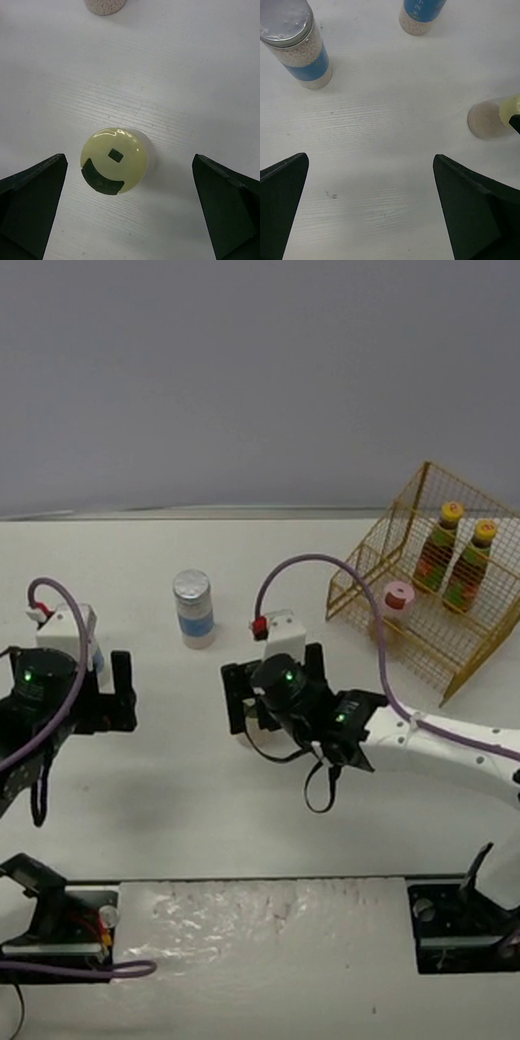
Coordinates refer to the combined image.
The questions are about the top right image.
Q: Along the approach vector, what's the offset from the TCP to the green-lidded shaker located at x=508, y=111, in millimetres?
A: 106 millimetres
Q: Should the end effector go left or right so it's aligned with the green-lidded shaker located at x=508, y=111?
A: Right
